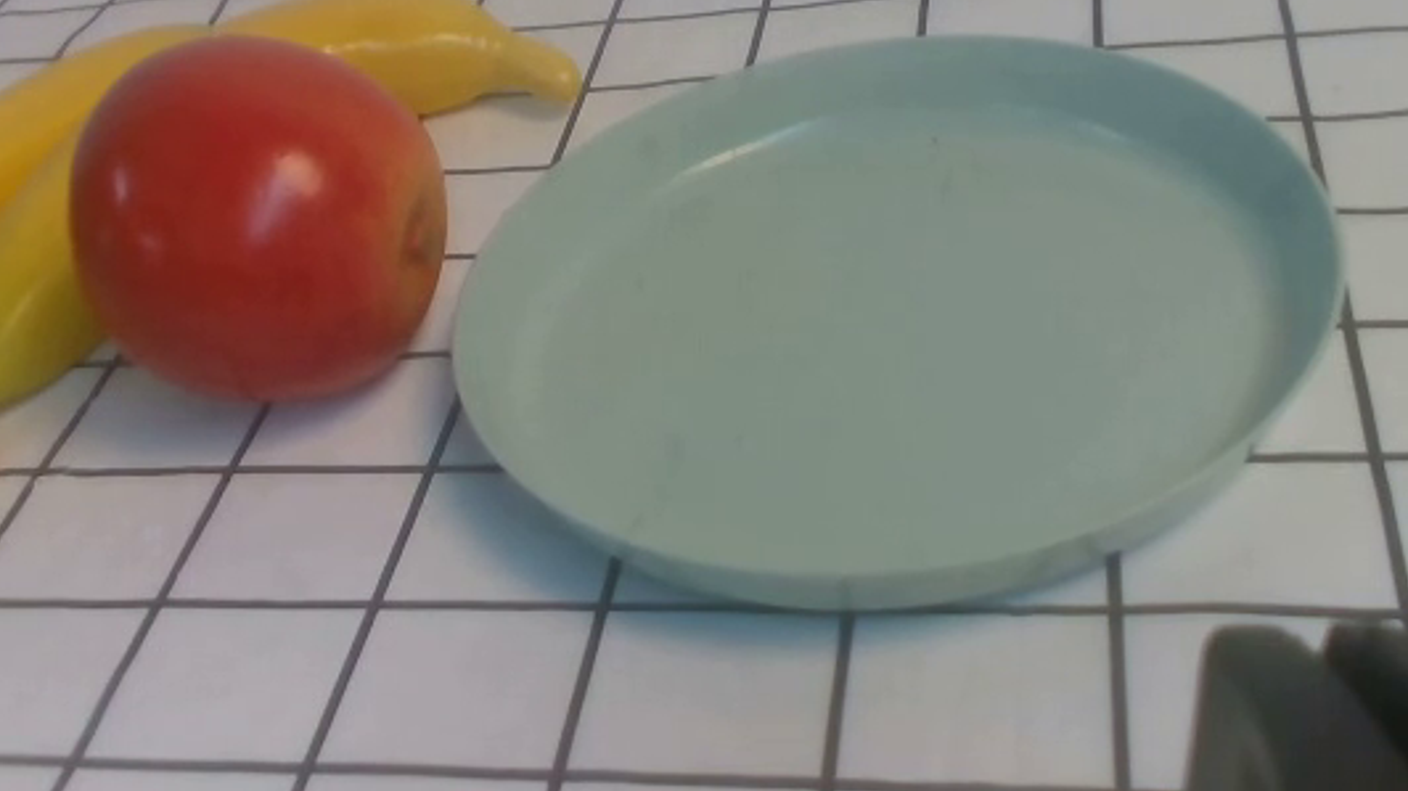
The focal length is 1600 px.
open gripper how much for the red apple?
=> approximately 7.9 centimeters
